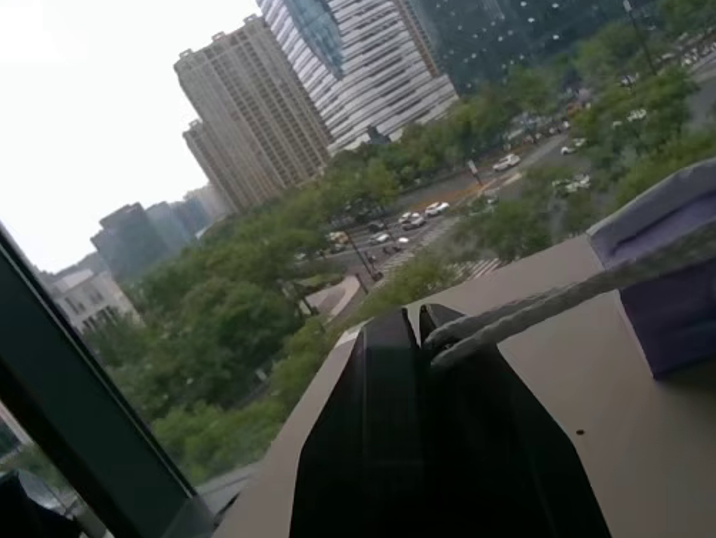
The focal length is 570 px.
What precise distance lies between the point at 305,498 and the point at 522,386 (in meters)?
0.03

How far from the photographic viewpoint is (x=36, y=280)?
3.884 ft

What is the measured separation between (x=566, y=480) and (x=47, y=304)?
1307mm

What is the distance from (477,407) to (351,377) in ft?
0.05

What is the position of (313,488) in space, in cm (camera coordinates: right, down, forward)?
(-0.5, 2.4, 6.2)

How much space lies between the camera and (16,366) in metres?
1.05

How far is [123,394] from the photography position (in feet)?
3.97

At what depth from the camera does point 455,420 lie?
6.8cm

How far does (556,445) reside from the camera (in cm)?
6.5

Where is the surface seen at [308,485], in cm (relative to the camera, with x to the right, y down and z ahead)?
(-0.5, 2.4, 6.3)

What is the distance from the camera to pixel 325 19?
3.097 feet

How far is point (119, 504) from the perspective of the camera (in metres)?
1.05

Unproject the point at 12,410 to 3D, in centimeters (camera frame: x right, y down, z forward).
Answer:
(-65.6, 26.8, 106.1)

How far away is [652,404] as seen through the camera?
1.069 feet

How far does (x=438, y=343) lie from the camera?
80 millimetres
